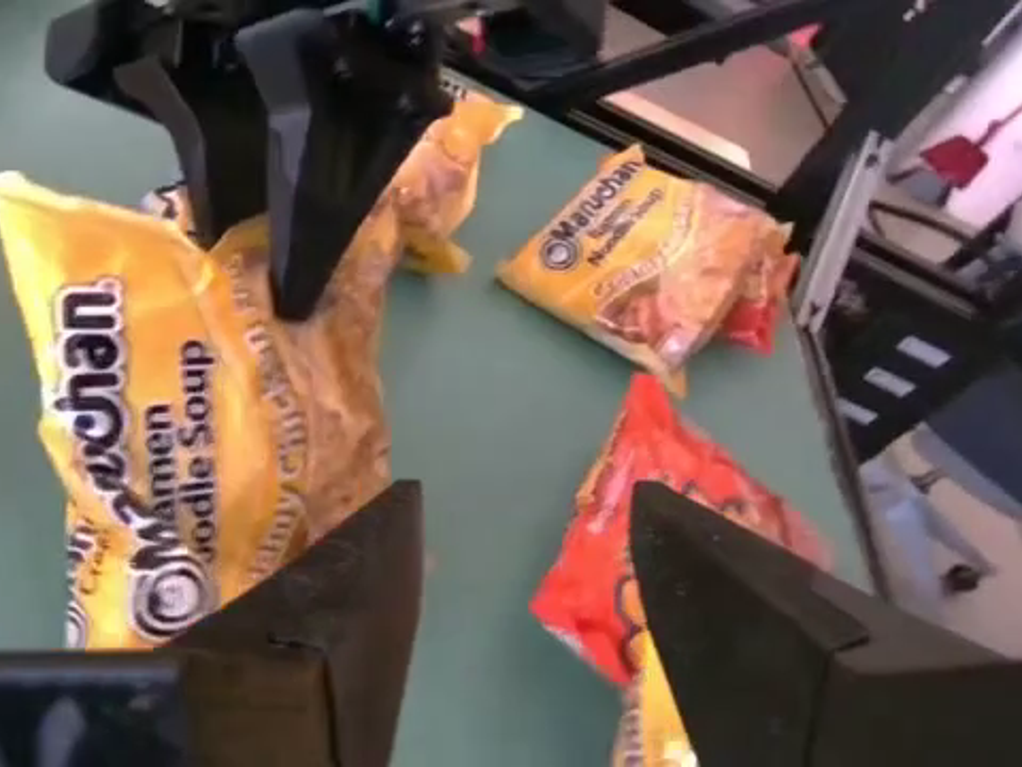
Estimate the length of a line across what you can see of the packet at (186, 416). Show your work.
Physical span ≈ 9.8 cm
Edges: (42, 410), (387, 425)
Span in the image = √((387 − 42)² + (425 − 410)²) = 345 px
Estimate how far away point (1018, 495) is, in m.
1.304
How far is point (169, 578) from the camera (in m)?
0.156
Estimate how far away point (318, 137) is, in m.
0.181
